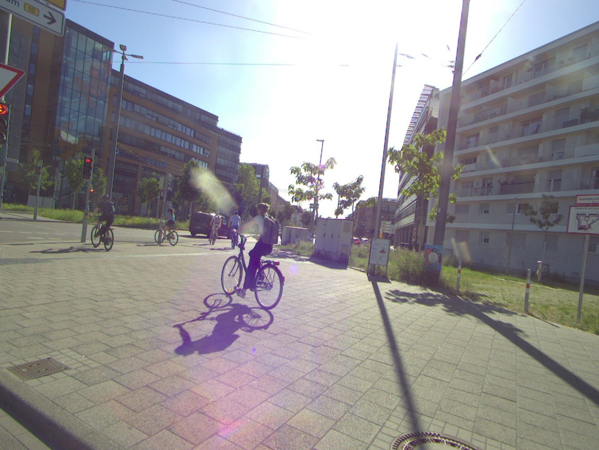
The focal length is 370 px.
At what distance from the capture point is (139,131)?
248 feet

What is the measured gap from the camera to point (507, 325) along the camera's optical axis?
6.78m

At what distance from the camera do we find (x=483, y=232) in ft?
138

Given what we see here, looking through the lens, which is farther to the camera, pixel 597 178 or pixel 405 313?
pixel 597 178

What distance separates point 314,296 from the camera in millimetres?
7572

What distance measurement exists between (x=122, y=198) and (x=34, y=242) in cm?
6652

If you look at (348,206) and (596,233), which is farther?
(348,206)

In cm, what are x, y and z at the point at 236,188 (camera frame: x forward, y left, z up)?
(4684, 794, 440)

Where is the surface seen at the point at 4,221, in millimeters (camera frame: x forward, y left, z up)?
(19082, 15365, 156)

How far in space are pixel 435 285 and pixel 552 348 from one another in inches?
237

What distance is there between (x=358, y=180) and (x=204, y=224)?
43.8 feet

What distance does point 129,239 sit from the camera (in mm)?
19064

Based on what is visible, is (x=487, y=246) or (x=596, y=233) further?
(x=487, y=246)

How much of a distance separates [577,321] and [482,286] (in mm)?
6220

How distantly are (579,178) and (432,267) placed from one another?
29117 millimetres

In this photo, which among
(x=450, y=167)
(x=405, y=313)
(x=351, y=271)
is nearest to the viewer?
(x=405, y=313)

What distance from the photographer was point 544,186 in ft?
115

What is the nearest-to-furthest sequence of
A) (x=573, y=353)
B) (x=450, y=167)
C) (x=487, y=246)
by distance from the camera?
(x=573, y=353) < (x=450, y=167) < (x=487, y=246)

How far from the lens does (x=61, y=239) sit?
48.7ft

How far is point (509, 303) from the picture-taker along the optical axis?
9715mm

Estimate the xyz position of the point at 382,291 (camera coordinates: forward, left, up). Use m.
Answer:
(9.36, -2.11, -1.62)

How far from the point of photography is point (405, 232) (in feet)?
225

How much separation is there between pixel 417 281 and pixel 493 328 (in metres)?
5.30
